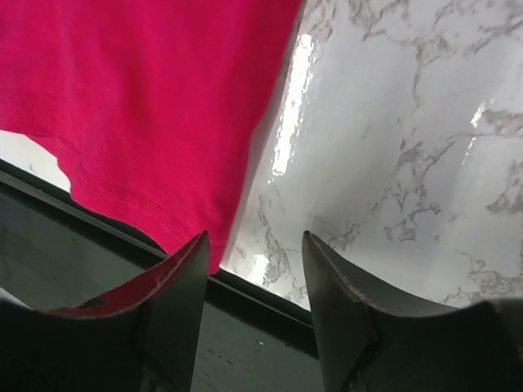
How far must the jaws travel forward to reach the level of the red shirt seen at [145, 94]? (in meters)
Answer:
About 0.061 m.
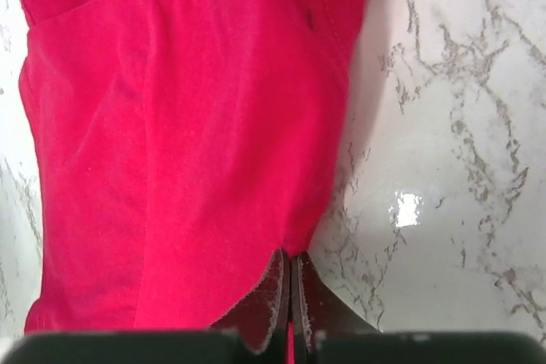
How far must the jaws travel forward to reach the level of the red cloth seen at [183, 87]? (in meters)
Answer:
About 0.069 m.
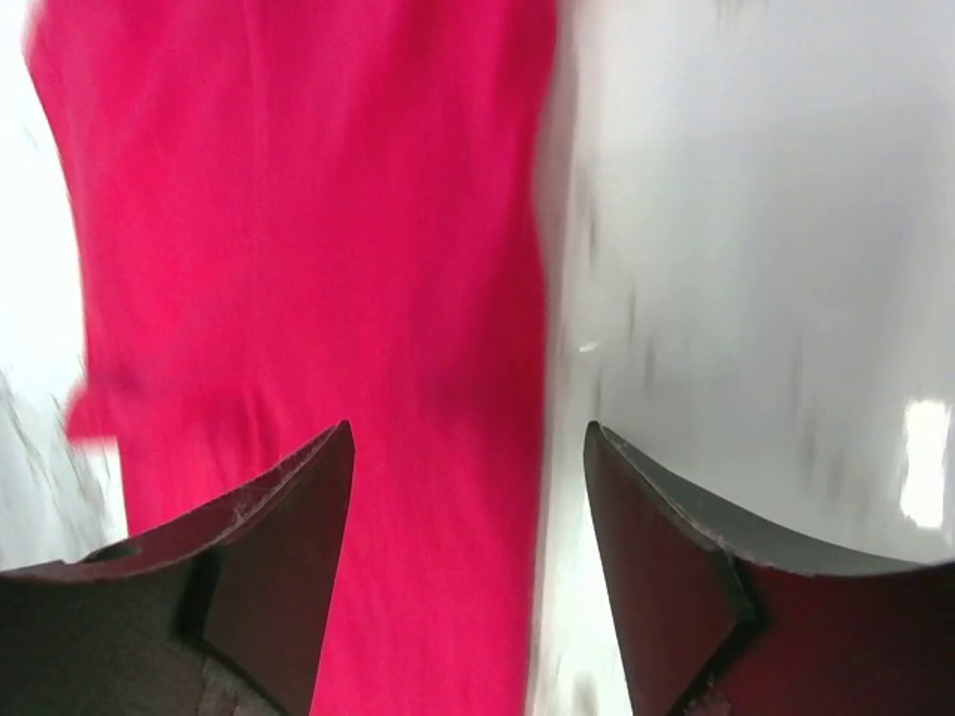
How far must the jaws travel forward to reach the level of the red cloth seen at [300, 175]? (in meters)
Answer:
About 0.087 m.
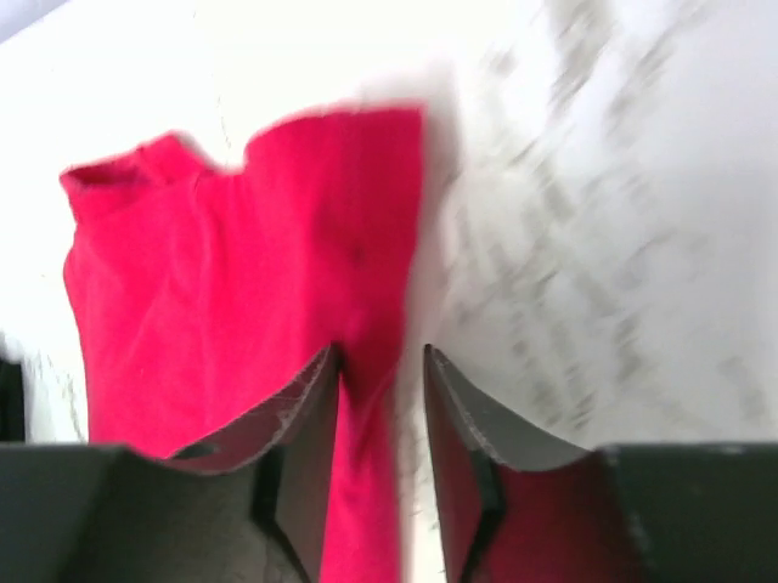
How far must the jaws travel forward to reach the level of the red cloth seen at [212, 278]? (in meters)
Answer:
About 0.051 m.
